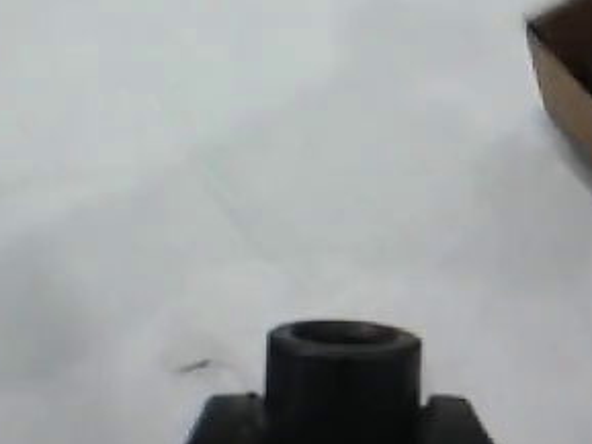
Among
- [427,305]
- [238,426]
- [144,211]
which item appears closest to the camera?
[238,426]

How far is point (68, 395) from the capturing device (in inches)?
15.71

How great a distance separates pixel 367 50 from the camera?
437 millimetres

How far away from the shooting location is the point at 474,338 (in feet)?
1.16

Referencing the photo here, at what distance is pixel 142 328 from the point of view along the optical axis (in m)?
0.40

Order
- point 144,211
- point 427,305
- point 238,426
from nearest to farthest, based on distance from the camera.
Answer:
point 238,426
point 427,305
point 144,211

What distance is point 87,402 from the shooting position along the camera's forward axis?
1.295ft

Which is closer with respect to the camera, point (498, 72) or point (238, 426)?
point (238, 426)

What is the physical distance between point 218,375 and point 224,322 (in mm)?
22

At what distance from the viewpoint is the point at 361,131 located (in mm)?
416

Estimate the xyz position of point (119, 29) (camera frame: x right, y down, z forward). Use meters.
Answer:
(-0.086, -0.095, 0.497)

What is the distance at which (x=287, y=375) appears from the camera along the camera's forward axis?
0.11 metres

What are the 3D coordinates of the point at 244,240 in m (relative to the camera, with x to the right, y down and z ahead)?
(-0.021, 0.007, 0.409)

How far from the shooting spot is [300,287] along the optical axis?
0.39 m

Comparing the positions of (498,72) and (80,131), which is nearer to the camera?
(498,72)

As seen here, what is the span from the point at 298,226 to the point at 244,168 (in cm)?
4.1

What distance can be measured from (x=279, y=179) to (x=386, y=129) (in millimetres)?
49

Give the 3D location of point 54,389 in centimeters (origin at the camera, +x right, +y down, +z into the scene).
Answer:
(-9.5, 6.6, 40.3)

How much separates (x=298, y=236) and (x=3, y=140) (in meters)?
0.17

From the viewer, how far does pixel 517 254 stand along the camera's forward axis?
36.5 centimetres

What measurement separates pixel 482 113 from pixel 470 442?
1.000 feet

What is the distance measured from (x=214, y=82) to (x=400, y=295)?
146 millimetres
